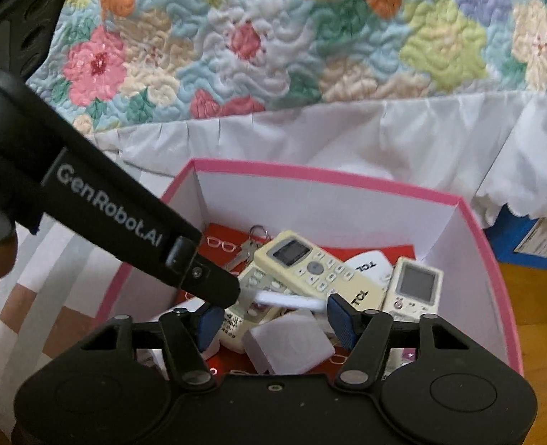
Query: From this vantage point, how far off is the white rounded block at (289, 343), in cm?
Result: around 18.2 centimetres
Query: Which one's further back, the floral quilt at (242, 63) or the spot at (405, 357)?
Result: the floral quilt at (242, 63)
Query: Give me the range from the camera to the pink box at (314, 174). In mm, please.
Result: around 244 millimetres
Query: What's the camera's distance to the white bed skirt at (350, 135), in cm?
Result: around 30.5 centimetres
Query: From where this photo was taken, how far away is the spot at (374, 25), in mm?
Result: around 199 millimetres
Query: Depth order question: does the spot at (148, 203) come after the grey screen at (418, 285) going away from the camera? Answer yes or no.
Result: no
